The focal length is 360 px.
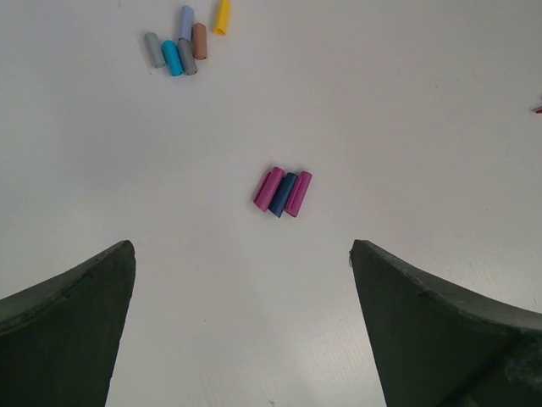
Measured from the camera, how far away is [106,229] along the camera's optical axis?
12.82 inches

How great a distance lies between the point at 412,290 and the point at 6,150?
36.8 centimetres

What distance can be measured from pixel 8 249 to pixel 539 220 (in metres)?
0.497

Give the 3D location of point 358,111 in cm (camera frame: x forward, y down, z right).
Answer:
(34.9, -8.7, 8.2)

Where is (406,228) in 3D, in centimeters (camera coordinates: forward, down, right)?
(34.7, 2.3, 12.6)

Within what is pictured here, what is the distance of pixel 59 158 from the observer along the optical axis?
32.5 centimetres

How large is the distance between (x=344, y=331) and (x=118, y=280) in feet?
0.856

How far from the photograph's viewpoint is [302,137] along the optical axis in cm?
34.4

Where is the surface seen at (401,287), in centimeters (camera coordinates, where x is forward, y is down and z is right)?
(10.4, 2.3, 3.7)

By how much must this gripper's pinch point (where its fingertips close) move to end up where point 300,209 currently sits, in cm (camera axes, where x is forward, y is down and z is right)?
(18.9, -1.3, 3.7)

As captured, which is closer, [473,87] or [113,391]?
[113,391]

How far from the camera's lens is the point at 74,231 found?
0.323 metres

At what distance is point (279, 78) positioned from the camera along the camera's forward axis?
345 millimetres

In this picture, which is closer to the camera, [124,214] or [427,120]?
[124,214]

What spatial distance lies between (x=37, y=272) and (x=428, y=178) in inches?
14.72

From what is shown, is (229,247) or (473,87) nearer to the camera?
(229,247)

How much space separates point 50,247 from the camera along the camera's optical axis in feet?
1.052

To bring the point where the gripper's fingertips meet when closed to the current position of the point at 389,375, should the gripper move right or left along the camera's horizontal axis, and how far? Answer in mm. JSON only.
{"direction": "right", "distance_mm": 47}

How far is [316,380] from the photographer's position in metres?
0.334

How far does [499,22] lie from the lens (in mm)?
364

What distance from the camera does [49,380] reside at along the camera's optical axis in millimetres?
81

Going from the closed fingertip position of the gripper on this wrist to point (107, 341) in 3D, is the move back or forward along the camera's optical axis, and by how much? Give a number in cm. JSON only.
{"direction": "back", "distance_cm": 3.5}

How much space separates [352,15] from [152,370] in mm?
381

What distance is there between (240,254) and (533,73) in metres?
0.331

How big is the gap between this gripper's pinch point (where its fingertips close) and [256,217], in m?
0.188
